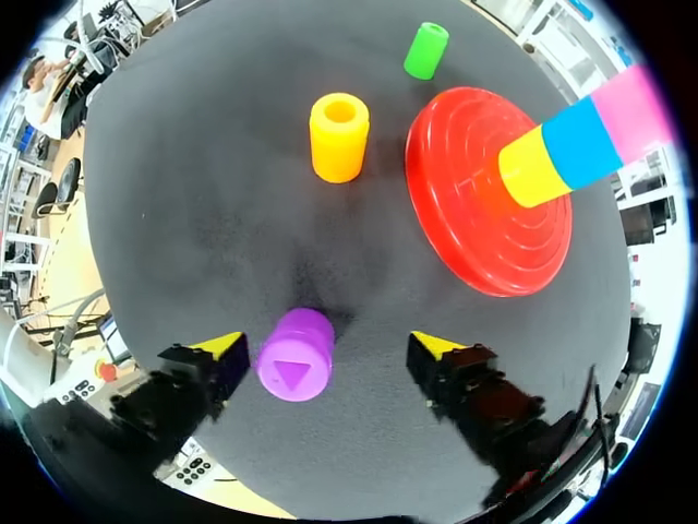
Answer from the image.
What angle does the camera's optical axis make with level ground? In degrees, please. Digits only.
86
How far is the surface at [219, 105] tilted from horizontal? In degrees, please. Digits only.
0
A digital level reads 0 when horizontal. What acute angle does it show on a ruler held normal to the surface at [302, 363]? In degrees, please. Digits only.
86
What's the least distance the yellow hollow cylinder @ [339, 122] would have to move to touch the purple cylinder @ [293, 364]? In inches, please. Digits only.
2.9
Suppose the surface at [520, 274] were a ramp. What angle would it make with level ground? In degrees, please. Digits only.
1
